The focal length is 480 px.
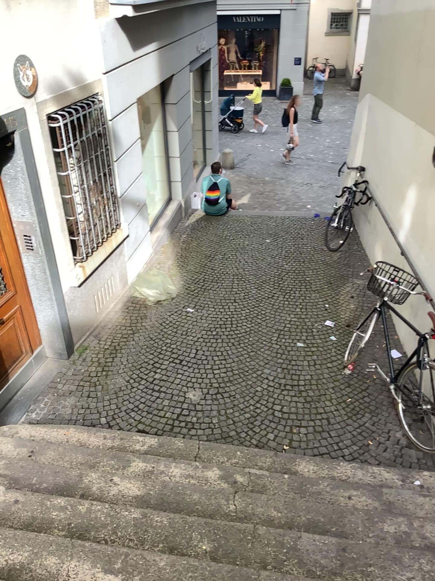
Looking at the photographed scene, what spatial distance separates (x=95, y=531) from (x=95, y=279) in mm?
2895

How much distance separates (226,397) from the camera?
427 centimetres

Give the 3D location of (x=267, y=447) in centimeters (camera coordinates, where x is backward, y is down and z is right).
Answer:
(-364, 123, 39)

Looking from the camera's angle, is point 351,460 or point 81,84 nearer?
point 351,460

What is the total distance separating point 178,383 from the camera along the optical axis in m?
4.41

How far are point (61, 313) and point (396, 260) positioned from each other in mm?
3387

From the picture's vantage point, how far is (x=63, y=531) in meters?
2.40

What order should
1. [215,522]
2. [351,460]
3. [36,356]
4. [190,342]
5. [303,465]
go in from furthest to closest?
[190,342], [36,356], [351,460], [303,465], [215,522]

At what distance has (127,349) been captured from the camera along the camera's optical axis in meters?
4.83

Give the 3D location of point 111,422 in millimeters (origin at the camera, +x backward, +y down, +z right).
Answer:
(-3955, 1135, -870)

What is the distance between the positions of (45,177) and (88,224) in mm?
817

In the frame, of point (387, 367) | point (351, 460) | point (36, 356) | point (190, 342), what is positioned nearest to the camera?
point (351, 460)

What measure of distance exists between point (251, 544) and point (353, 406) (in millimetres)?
2052

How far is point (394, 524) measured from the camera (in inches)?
105

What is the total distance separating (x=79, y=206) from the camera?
14.5ft

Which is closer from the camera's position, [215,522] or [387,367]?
[215,522]

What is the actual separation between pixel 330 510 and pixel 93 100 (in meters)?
3.95

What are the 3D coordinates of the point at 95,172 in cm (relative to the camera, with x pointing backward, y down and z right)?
(-464, -108, -117)

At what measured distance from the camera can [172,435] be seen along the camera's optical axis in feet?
12.4

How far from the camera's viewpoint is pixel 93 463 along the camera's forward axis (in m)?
3.14

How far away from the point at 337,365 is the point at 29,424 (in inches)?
110

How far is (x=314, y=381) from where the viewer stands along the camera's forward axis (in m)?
4.44

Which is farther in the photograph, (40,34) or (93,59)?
(93,59)
